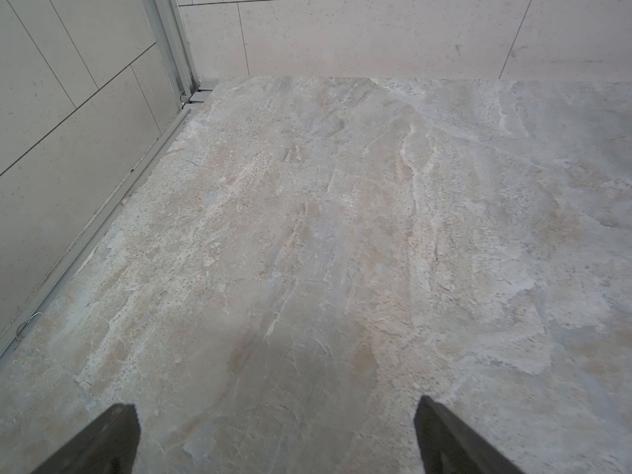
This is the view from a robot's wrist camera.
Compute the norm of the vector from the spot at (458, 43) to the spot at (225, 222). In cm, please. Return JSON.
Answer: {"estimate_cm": 30.9}
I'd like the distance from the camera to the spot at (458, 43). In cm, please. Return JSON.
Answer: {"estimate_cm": 34.9}
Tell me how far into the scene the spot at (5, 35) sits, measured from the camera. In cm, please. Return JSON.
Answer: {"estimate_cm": 21.0}
